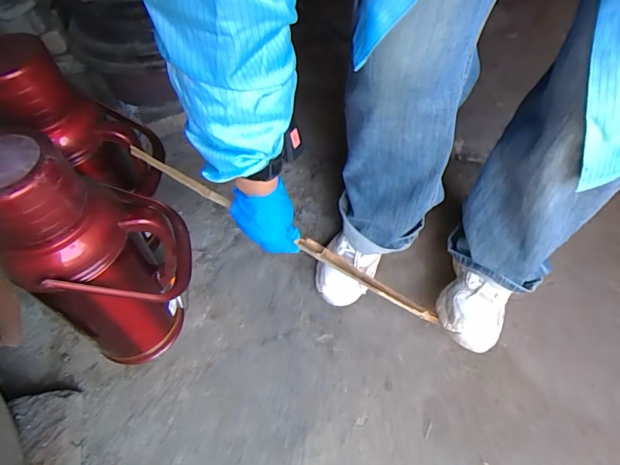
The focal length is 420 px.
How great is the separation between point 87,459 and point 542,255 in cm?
71.2

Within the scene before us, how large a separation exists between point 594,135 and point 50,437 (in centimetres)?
76.4

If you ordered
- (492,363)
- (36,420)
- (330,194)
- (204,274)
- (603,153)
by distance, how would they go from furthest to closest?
(330,194) → (204,274) → (492,363) → (36,420) → (603,153)

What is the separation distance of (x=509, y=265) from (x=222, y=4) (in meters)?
0.508

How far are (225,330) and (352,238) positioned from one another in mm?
274

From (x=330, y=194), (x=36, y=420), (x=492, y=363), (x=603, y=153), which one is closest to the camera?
(x=603, y=153)

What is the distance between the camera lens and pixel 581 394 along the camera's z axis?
682 millimetres

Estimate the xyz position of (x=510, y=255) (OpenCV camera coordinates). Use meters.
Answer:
(0.272, 0.032, 0.587)

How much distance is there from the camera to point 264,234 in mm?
561

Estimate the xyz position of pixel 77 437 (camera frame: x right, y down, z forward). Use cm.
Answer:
(-36.0, 31.8, 63.1)

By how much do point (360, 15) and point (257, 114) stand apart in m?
0.139

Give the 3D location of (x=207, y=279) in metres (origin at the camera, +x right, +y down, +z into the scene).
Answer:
(-0.195, 0.089, 0.785)

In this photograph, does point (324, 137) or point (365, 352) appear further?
point (324, 137)

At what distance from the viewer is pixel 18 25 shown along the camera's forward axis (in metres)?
0.813

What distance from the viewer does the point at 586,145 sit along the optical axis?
0.388m

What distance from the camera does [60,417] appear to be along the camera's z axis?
0.610m

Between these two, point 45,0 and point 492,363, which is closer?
point 492,363

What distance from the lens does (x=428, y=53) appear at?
38.2cm

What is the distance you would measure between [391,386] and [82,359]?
1.717ft

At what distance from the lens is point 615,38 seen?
341mm

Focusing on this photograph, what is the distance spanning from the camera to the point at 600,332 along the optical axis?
0.733 meters

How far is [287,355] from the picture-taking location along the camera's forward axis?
70.7cm
